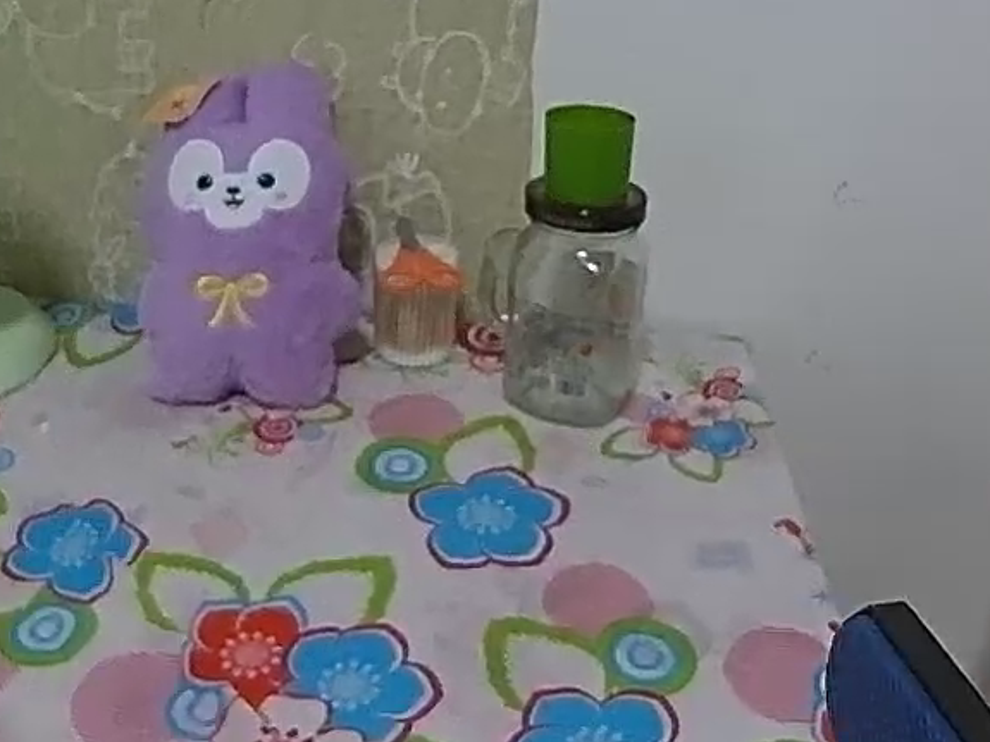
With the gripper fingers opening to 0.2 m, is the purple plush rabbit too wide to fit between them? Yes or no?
No
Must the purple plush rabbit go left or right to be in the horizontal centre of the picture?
right
